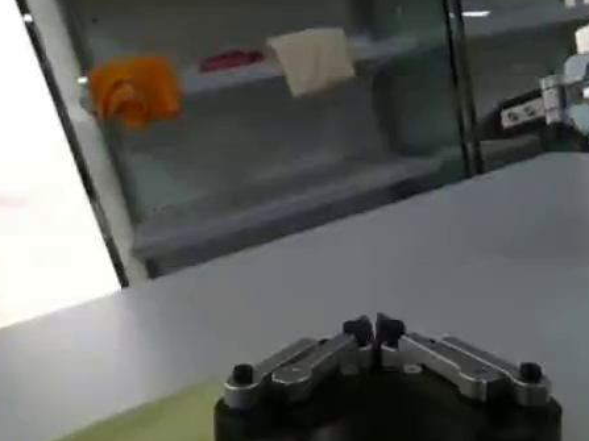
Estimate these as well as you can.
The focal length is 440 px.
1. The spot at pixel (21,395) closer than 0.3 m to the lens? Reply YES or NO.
NO
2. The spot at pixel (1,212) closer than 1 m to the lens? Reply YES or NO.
NO
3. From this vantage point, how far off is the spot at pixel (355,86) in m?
about 1.551 m
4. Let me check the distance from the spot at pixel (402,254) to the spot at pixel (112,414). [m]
about 0.301 m
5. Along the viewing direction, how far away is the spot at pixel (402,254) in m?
about 0.466 m
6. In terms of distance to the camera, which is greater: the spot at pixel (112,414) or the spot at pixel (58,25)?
the spot at pixel (58,25)
